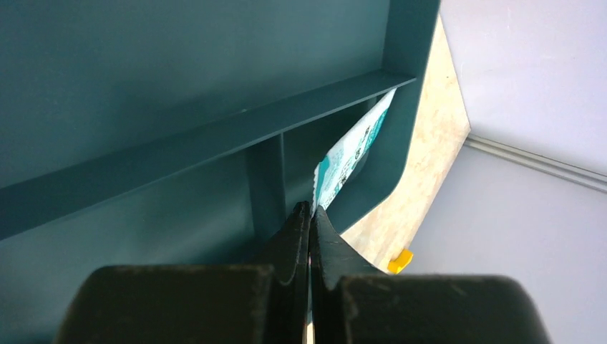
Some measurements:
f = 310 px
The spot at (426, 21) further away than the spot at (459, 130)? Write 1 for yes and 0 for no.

0

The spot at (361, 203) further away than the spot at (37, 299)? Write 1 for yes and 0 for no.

1

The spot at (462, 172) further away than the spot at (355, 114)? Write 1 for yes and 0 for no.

1

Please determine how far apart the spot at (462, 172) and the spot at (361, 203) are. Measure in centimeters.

The distance is about 74.6 cm.

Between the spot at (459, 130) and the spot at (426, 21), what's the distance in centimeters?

Somewhere around 62.9 cm.

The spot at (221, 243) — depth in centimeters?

15.0 cm from the camera.

